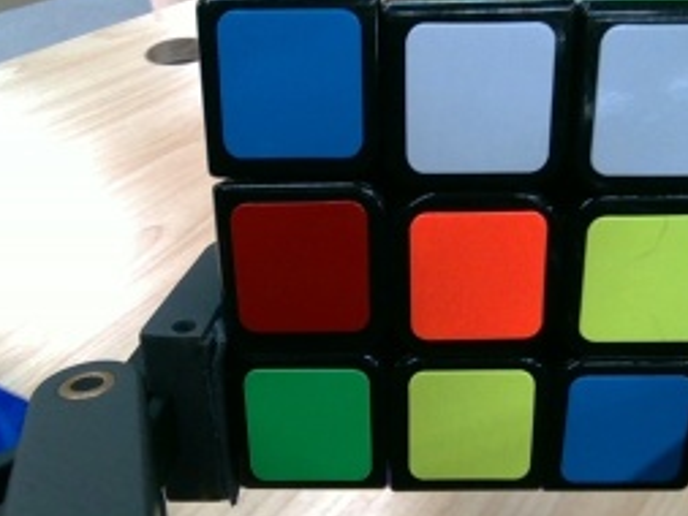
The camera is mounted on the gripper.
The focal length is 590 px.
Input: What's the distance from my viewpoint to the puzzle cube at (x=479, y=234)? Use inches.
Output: 2.8 inches.
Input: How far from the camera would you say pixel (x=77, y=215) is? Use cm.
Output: 30.2 centimeters.
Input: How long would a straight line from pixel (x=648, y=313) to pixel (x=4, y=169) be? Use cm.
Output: 35.0 centimeters.
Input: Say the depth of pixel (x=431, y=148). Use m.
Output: 0.069 meters.
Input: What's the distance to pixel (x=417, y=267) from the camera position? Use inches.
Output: 2.8 inches.
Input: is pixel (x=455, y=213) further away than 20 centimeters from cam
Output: Nope.
